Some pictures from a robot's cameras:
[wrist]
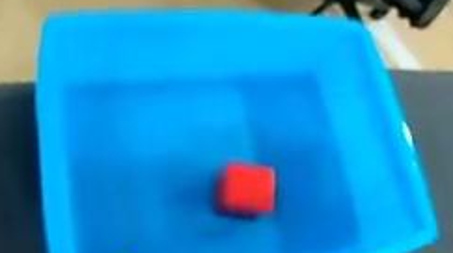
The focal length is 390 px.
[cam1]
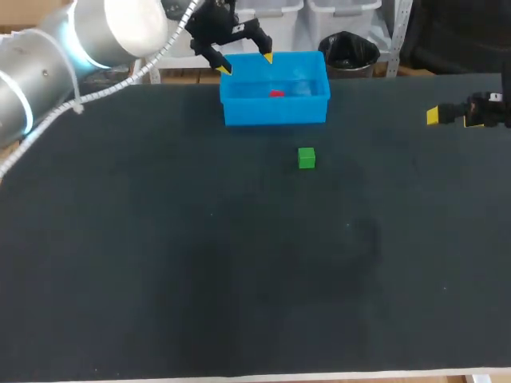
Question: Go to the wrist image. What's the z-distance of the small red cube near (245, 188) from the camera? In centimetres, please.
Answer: 24.0 centimetres

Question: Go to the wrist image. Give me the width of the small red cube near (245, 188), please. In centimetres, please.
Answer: 3.7 centimetres

